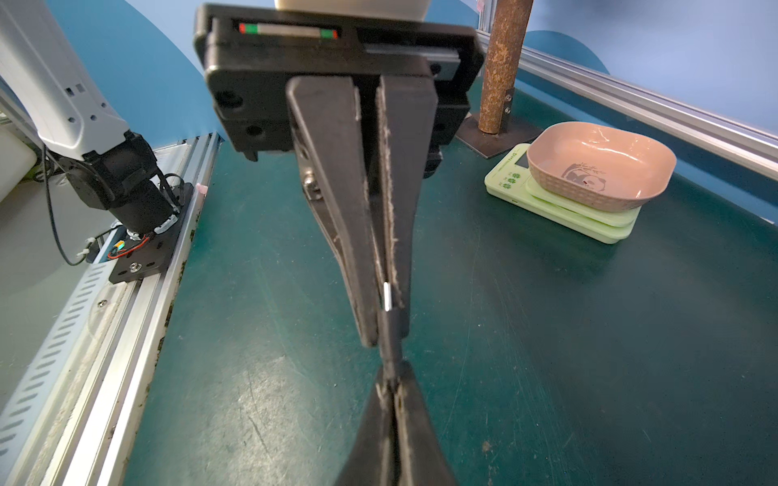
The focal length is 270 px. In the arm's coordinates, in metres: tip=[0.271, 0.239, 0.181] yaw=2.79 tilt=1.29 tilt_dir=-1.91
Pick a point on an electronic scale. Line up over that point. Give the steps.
Electronic scale: pixel (560, 210)
Going straight down, the gripper lands at: (390, 383)
Offset right in the image ≈ 0.208 m
Offset up in the image ≈ 0.236 m
Image right, in the arm's axes = (cos(yaw), sin(yaw)) = (cos(2.79), sin(2.79)) = (-0.939, 0.344)
Image up, in the arm's axes = (-sin(yaw), cos(yaw)) = (-0.344, -0.939)
Move = offset right · image right + offset up · image up = 0.208 · (-0.939, 0.344) + 0.236 · (-0.344, -0.939) = (-0.276, -0.150) m
Goal = tip + move = (0.271, 0.239) + (-0.276, -0.150) = (-0.005, 0.089) m
Distance to move = √((-0.276)² + (-0.150)²) = 0.314 m
Lined up already (within 0.02 m)? 0.314 ≥ 0.02, so no
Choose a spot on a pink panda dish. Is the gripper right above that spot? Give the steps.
Pink panda dish: pixel (597, 167)
Going straight down, the gripper lands at: (390, 383)
Offset right in the image ≈ 0.282 m
Offset up in the image ≈ 0.298 m
Image right, in the arm's axes = (cos(yaw), sin(yaw)) = (cos(2.79), sin(2.79)) = (-0.939, 0.344)
Image up, in the arm's axes = (-sin(yaw), cos(yaw)) = (-0.344, -0.939)
Move = offset right · image right + offset up · image up = 0.282 · (-0.939, 0.344) + 0.298 · (-0.344, -0.939) = (-0.367, -0.183) m
Goal = tip + move = (0.271, 0.239) + (-0.367, -0.183) = (-0.096, 0.056) m
Distance to move = √((-0.367)² + (-0.183)²) = 0.410 m
Lined up (within 0.02 m)? 0.410 ≥ 0.02, so no
